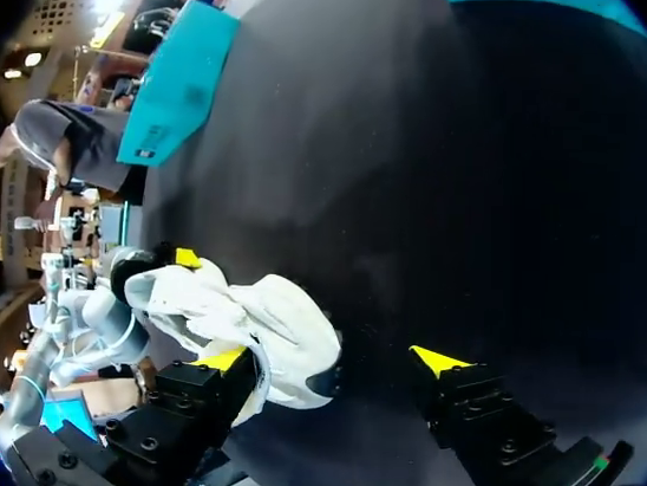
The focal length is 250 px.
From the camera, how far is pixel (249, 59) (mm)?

Roughly 315 millimetres.

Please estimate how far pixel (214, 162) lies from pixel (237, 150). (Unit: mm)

Roughly 70 millimetres.

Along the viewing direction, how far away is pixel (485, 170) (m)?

Roughly 0.127 metres.

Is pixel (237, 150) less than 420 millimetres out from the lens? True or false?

True.

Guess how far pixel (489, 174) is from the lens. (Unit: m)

Roughly 0.126 metres.

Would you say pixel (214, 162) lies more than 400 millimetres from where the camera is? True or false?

False.

